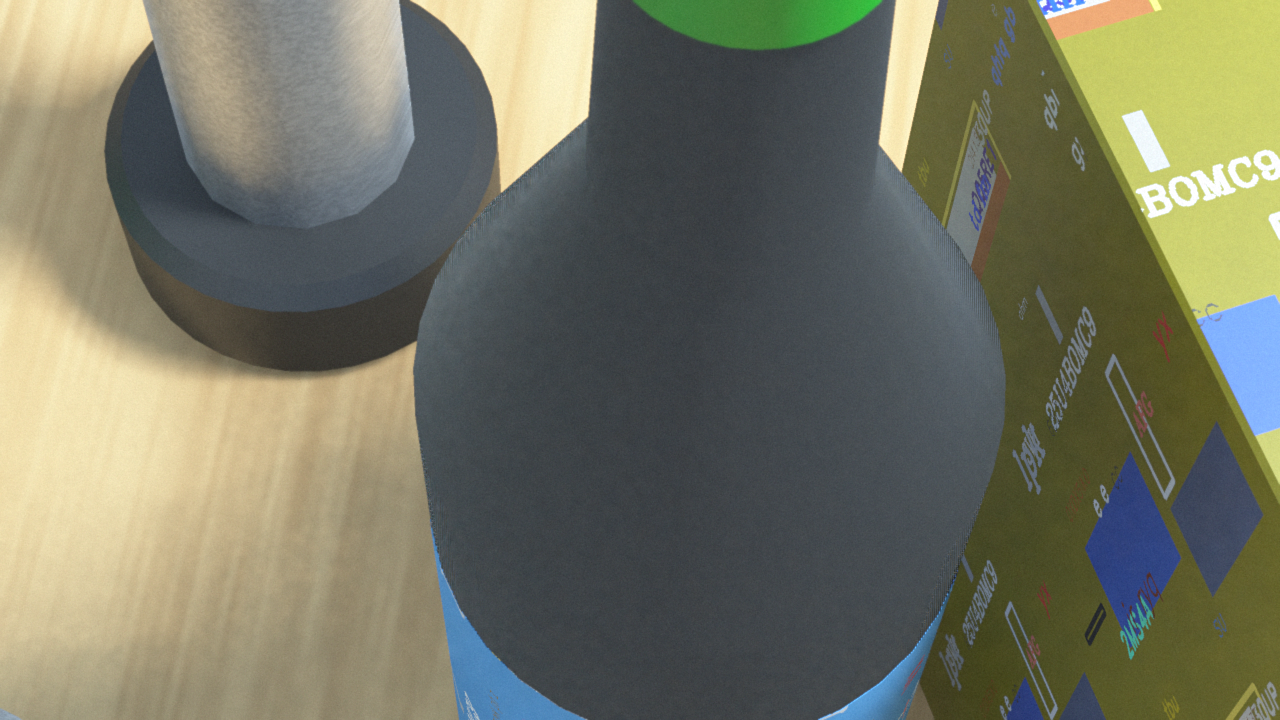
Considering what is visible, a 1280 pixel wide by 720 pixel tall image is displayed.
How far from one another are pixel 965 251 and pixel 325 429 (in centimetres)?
18.1

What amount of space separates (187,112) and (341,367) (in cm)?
7.1

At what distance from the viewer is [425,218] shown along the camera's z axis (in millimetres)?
507

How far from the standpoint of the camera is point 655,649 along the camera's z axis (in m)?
0.31

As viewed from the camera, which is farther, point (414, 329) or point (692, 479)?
point (414, 329)

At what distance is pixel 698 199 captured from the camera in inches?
10.07

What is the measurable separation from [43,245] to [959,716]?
21.9 centimetres

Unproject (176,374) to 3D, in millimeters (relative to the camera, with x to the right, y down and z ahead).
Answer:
(-97, 3, 530)

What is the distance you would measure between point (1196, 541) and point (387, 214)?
0.22 metres

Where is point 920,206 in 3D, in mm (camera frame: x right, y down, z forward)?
(33, -18, 303)

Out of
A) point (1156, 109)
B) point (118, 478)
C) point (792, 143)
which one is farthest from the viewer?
point (118, 478)

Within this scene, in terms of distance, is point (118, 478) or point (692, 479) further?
point (118, 478)

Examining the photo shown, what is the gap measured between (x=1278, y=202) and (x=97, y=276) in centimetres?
29.6

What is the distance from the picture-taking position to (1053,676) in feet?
1.35

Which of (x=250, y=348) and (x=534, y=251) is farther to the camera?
(x=250, y=348)

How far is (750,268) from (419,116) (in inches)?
10.25

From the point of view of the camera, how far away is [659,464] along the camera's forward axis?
0.29 m

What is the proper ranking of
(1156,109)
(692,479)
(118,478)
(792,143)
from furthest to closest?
(118,478)
(1156,109)
(692,479)
(792,143)

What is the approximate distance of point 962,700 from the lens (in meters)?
0.47

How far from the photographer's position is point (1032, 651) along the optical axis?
418mm

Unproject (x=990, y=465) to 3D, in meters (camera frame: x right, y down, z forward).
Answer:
(0.044, 0.013, 0.319)

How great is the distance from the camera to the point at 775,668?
316 mm

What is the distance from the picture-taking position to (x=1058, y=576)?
392mm
